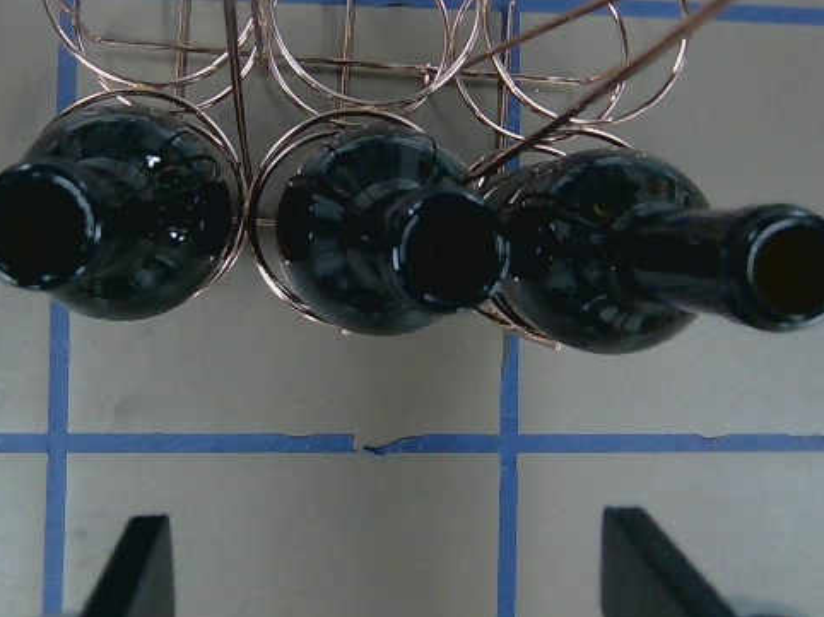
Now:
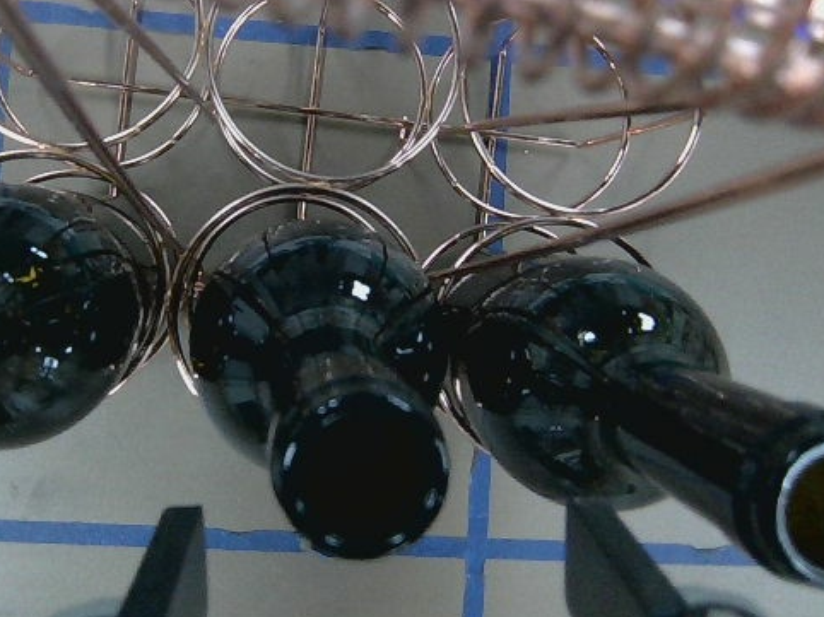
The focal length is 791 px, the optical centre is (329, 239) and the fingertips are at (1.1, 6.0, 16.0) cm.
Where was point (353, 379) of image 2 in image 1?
[431, 189]
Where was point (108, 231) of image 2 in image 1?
[206, 143]
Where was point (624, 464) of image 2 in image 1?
[640, 297]
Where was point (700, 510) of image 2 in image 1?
[698, 305]
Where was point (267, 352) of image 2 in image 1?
[347, 225]
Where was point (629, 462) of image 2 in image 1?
[644, 292]
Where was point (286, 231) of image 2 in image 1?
[351, 137]
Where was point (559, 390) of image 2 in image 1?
[580, 250]
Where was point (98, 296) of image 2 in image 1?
[205, 193]
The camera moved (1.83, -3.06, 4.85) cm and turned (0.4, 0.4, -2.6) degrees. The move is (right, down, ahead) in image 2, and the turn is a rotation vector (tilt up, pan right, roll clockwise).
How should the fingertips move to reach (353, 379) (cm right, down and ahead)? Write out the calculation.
Match in image 1: (431, 189)
Lens distortion: small
Without the rotation = (431, 189) rotated by (-0.4, -0.4, 2.6) degrees = (427, 199)
Shift in y = 199 − 379 = -180 px
Pixels from centre = 199 − 239 = -40 px
Depth = (focal length × move down − pixels from centre × move ahead) ÷ shift = (791 × (-3.06) − (-40) × 4.85) ÷ (-180) = (-2420.46 − (-194)) ÷ (-180) = -2226.46 ÷ (-180) = 12.4 cm
Right of the camera = (x − centre x) × depth ÷ focal length = (353 − 329) × 12.4 ÷ 791 = 0.4 cm
Down from the camera = (y − centre y) × depth ÷ focal length = (379 − 239) × 12.4 ÷ 791 = 2.2 cm
Offset = (right, down, depth) − fingertips = (0.4, 2.2, 12.4) − (1.1, 6.0, 16.0) = (-0.7, -3.8, -3.6) cm
Would the fingertips close on that exact spot? no
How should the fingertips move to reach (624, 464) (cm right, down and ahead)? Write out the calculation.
Match in image 1: (640, 297)
Lens distortion: small
Without the rotation = (640, 297) rotated by (-0.4, -0.4, 2.6) degrees = (631, 316)
Shift in y = 316 − 464 = -148 px
Pixels from centre = 316 − 239 = 77 px
Depth = (focal length × move down − pixels from centre × move ahead) ÷ shift = (791 × (-3.06) − 77 × 4.85) ÷ (-148) = (-2420.46 − 373.45) ÷ (-148) = -2793.91 ÷ (-148) = 18.9 cm
Right of the camera = (x − centre x) × depth ÷ focal length = (624 − 329) × 18.9 ÷ 791 = 7.0 cm
Down from the camera = (y − centre y) × depth ÷ focal length = (464 − 239) × 18.9 ÷ 791 = 5.4 cm
Offset = (right, down, depth) − fingertips = (7.0, 5.4, 18.9) − (1.1, 6.0, 16.0) = (5.9, -0.6, 2.9) cm
Would the fingertips close on that exact spot? no
